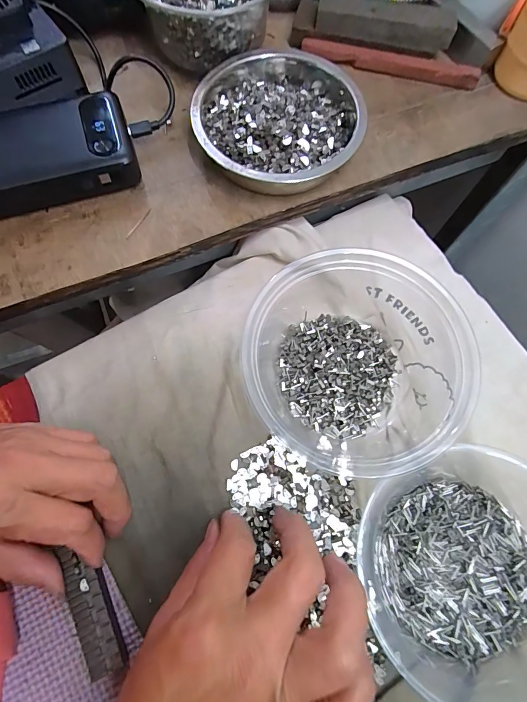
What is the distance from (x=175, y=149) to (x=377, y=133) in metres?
0.160

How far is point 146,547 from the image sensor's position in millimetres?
226

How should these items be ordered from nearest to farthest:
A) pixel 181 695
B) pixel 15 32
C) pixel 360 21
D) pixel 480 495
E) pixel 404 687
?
pixel 181 695 → pixel 404 687 → pixel 480 495 → pixel 15 32 → pixel 360 21

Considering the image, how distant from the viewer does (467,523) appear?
0.741ft

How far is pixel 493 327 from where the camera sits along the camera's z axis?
29.4 cm

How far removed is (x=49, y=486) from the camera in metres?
0.189

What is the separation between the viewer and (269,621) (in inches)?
6.08

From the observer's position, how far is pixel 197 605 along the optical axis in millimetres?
156

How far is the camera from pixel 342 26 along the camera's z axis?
1.001 ft

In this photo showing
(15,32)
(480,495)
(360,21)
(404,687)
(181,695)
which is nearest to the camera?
(181,695)

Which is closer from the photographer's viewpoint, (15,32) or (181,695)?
(181,695)

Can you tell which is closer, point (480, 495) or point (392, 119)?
point (480, 495)

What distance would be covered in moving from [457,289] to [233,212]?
18.5cm

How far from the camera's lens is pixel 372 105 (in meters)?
0.306

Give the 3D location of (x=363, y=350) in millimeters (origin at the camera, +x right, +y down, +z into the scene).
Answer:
(71, 0, 269)

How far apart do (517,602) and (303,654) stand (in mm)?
140

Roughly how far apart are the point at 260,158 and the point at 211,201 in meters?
0.046

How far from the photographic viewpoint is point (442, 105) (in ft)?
1.027

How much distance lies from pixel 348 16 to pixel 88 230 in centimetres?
26.4

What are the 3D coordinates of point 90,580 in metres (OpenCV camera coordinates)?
(-0.097, 0.130, 0.213)

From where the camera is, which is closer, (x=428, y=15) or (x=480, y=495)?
(x=480, y=495)

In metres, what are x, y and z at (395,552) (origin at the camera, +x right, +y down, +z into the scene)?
(0.077, 0.118, 0.221)

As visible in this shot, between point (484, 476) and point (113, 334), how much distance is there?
28.0 centimetres
